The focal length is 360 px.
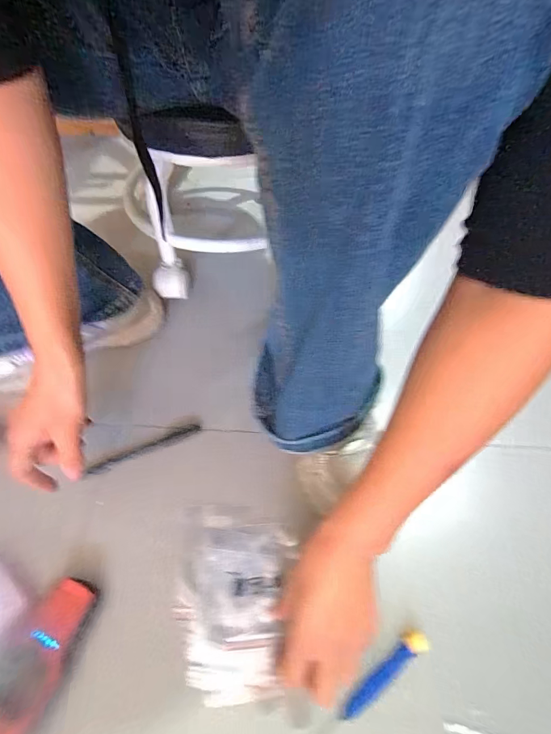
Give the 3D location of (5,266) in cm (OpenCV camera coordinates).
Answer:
(-20.7, -7.7, 27.4)

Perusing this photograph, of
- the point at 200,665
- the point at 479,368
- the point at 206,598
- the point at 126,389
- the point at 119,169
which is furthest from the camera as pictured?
the point at 119,169

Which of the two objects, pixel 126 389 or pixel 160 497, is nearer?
pixel 160 497

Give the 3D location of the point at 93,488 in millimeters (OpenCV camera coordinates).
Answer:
(-201, 134, 388)

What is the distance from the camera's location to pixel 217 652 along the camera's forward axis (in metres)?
0.301

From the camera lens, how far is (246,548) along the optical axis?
13.95 inches

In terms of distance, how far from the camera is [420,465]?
0.771ft

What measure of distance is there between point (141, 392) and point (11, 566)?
224 millimetres

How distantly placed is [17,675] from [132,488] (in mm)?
172

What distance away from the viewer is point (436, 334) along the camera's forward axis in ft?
0.770

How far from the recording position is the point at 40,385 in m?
0.297

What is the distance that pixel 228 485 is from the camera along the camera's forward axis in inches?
15.72

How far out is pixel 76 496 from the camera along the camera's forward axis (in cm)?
38.1

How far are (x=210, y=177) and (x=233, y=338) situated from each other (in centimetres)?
37.1

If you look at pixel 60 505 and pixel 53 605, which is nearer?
pixel 53 605

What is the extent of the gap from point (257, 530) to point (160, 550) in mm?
101

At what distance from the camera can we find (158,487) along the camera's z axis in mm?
398

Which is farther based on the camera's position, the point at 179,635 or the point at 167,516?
the point at 167,516

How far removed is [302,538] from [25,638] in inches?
10.02

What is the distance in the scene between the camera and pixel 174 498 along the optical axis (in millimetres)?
392

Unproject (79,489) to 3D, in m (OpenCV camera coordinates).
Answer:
(-0.216, 0.135, 0.385)

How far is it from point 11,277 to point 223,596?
32.9cm

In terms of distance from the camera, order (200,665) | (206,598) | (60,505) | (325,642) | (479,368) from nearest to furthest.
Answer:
(479,368), (325,642), (200,665), (206,598), (60,505)
